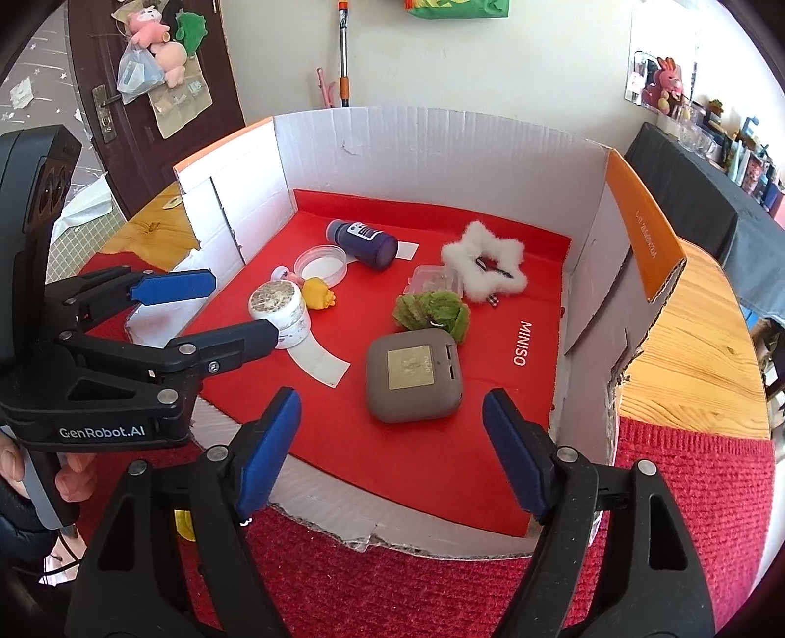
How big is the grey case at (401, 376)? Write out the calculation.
Real size: about 4.7 cm
Endpoints: (366, 381), (460, 370)
Size in the image = sqrt((460 - 366)^2 + (381 - 370)^2) = 95 px
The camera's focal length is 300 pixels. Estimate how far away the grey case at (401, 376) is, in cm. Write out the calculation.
Distance from the camera = focal length * real size / size in the image = 300 * 4.7 / 95 = 14.8 cm
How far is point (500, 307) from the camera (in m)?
0.197
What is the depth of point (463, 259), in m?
0.203
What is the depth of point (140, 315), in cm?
16.0
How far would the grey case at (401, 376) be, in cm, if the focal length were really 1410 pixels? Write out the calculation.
Distance from the camera = focal length * real size / size in the image = 1410 * 4.7 / 95 = 69.8 cm
